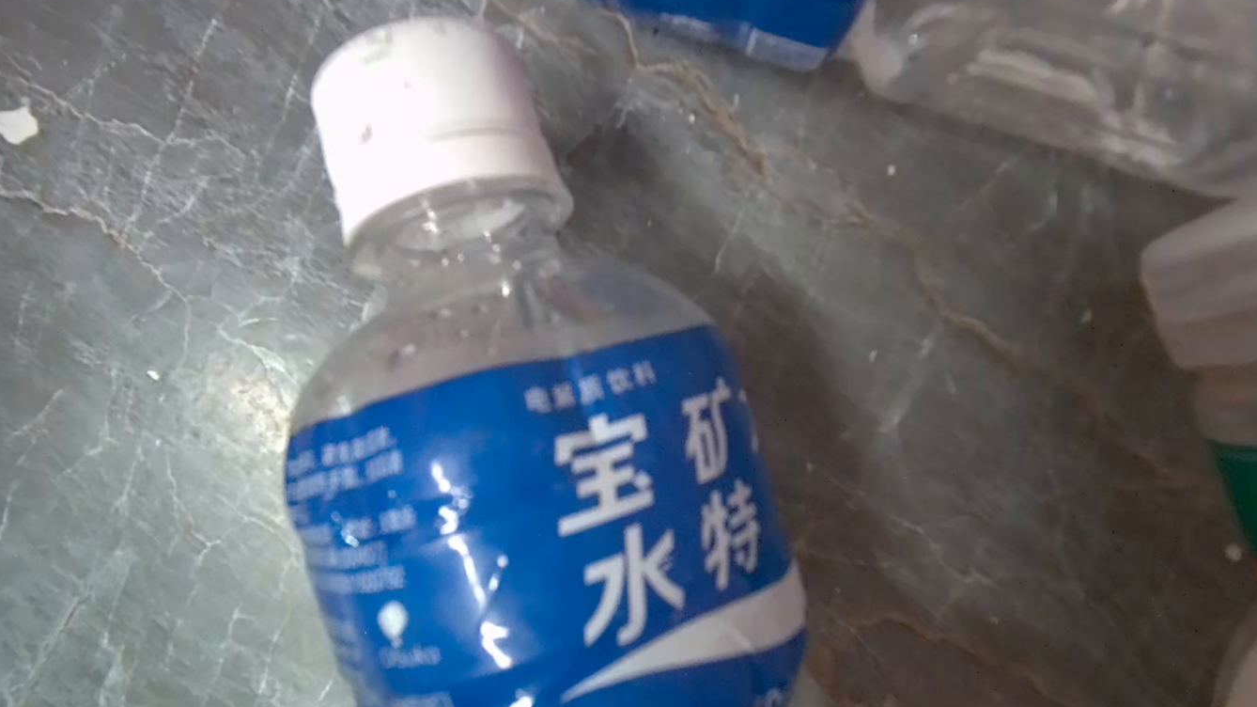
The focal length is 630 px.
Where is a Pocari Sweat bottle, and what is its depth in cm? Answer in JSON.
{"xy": [534, 503], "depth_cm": 6.2}
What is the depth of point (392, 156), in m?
0.08
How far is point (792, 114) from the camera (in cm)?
12.3
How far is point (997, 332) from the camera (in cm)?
12.4
